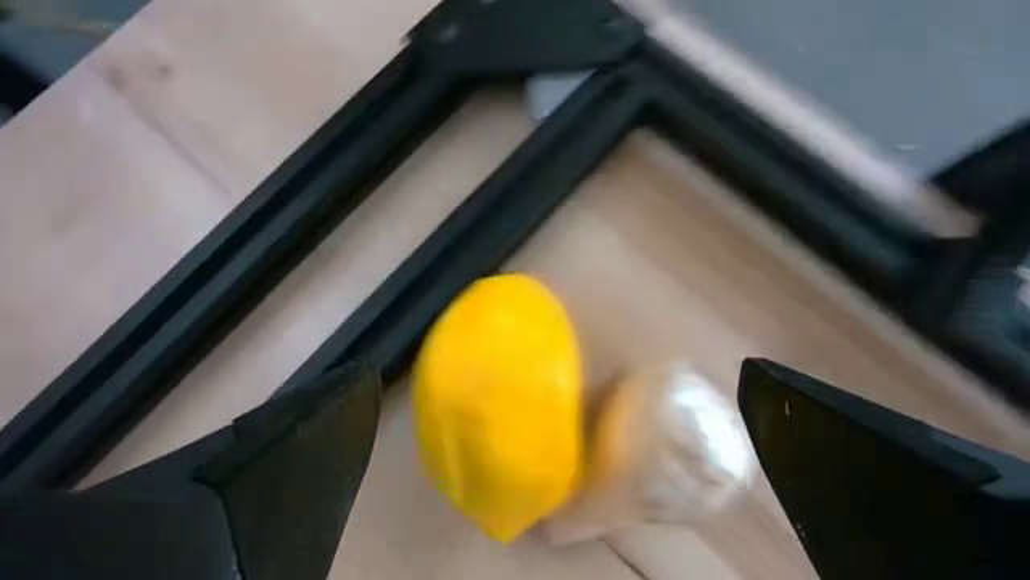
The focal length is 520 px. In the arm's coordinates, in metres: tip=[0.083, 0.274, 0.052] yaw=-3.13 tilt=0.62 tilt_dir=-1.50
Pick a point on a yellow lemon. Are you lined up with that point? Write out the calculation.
Yellow lemon: at (501, 401)
Spot straight below the gripper: (562, 394)
Gap right in the picture ≈ -0.015 m
Gap up in the picture ≈ -0.002 m
Picture right, in the arm's axes = (cos(yaw), sin(yaw)) = (cos(-3.13), sin(-3.13)) = (-1.000, -0.012)
Picture up, in the arm's axes = (-sin(yaw), cos(yaw)) = (0.012, -1.000)
Move = gap right · picture right + gap up · picture up = -0.015 · (-1.000, -0.012) + (-0.002) · (0.012, -1.000) = (0.015, 0.002) m
Target = tip + move = (0.083, 0.274) + (0.015, 0.002) = (0.098, 0.276) m
Length of the move = √(0.015² + 0.002²) = 0.015 m
Lined up (within 0.02 m)? 0.015 < 0.02, so yes
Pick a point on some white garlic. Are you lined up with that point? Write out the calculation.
White garlic: at (684, 443)
Spot straight below the gripper: (562, 394)
Gap right in the picture ≈ 0.031 m
Gap up in the picture ≈ -0.012 m
Picture right, in the arm's axes = (cos(yaw), sin(yaw)) = (cos(-3.13), sin(-3.13)) = (-1.000, -0.012)
Picture up, in the arm's axes = (-sin(yaw), cos(yaw)) = (0.012, -1.000)
Move = gap right · picture right + gap up · picture up = 0.031 · (-1.000, -0.012) + (-0.012) · (0.012, -1.000) = (-0.031, 0.012) m
Target = tip + move = (0.083, 0.274) + (-0.031, 0.012) = (0.052, 0.286) m
Length of the move = √((-0.031)² + 0.012²) = 0.033 m
Lined up (within 0.02 m)? 0.033 ≥ 0.02, so no
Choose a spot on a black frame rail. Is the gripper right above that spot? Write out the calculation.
Black frame rail: at (504, 203)
Spot straight below the gripper: (562, 394)
Gap right in the picture ≈ -0.016 m
Gap up in the picture ≈ 0.061 m
Picture right, in the arm's axes = (cos(yaw), sin(yaw)) = (cos(-3.13), sin(-3.13)) = (-1.000, -0.012)
Picture up, in the arm's axes = (-sin(yaw), cos(yaw)) = (0.012, -1.000)
Move = gap right · picture right + gap up · picture up = -0.016 · (-1.000, -0.012) + 0.061 · (0.012, -1.000) = (0.017, -0.061) m
Target = tip + move = (0.083, 0.274) + (0.017, -0.061) = (0.100, 0.213) m
Length of the move = √(0.017² + (-0.061)²) = 0.063 m
Lined up (within 0.02 m)? 0.063 ≥ 0.02, so no
